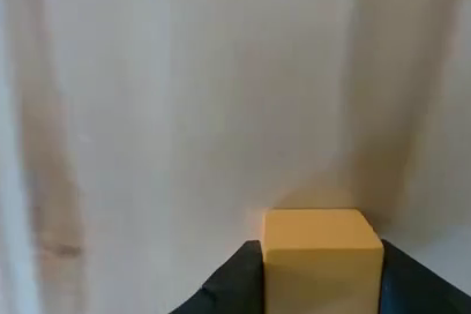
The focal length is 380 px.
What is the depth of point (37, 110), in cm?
10.1
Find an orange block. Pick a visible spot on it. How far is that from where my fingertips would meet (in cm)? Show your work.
Where the fingertips would meet: at (317, 261), depth ≈ 11.0 cm
Orange block: at (322, 245), depth ≈ 8.6 cm
Ahead = object depth − fingertip depth = 8.6 − 11.0 = -2.4 cm
Right of the fingertips ≈ -0.1 cm
Down from the fingertips ≈ -0.8 cm
Straight-line distance = √(ahead² + right² + down²) = √((-2.4)² + (-0.1)² + (-0.8)²) = 2.5 cm
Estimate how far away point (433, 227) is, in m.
0.113
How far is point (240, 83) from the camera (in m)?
0.100
